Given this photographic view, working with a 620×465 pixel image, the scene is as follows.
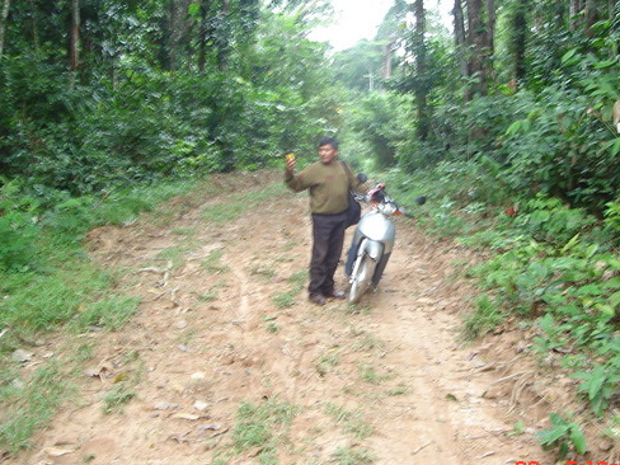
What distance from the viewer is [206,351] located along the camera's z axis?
17.6 feet

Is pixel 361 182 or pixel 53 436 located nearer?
pixel 53 436

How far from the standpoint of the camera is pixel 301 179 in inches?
246

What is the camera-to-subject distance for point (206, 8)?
18.2m

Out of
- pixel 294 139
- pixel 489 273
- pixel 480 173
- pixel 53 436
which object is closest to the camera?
pixel 53 436

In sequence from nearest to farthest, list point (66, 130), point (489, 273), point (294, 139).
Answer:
1. point (489, 273)
2. point (66, 130)
3. point (294, 139)

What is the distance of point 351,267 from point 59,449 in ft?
11.6

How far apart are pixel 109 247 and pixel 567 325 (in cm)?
634

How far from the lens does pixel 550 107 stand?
7222mm

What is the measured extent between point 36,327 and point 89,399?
4.66 feet

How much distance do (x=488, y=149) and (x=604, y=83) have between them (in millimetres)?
5041

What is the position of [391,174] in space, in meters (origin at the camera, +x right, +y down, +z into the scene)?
(2.32, -1.64, 16.05)

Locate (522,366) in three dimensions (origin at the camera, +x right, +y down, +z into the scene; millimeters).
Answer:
(1658, 1043, 4419)

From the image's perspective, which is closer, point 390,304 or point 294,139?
point 390,304

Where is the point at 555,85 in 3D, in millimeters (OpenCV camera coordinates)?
(3415, -2039, 7799)

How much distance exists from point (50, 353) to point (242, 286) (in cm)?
243

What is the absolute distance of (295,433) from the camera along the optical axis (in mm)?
4011

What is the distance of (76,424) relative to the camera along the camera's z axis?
13.9ft

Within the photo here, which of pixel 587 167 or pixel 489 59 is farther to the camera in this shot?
pixel 489 59

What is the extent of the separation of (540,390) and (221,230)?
688 centimetres

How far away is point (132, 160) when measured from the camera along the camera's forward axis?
13200 mm

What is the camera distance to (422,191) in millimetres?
11639

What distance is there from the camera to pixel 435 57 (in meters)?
15.0
